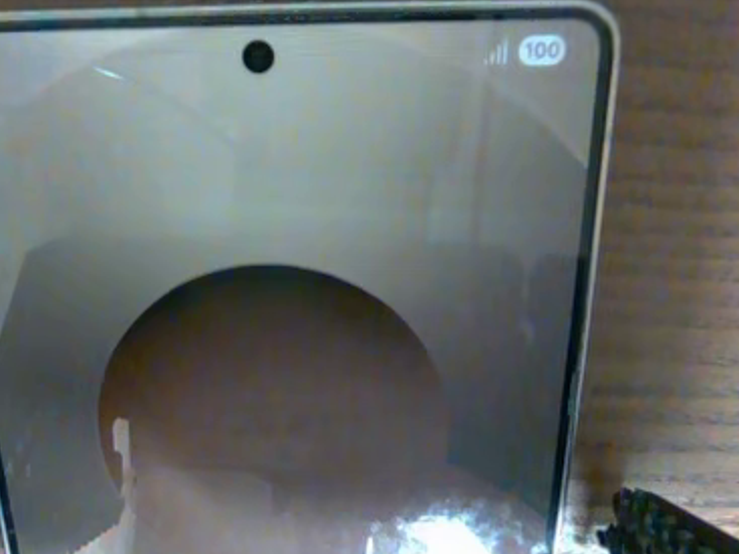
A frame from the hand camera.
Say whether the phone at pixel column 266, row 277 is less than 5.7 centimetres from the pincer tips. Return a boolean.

true

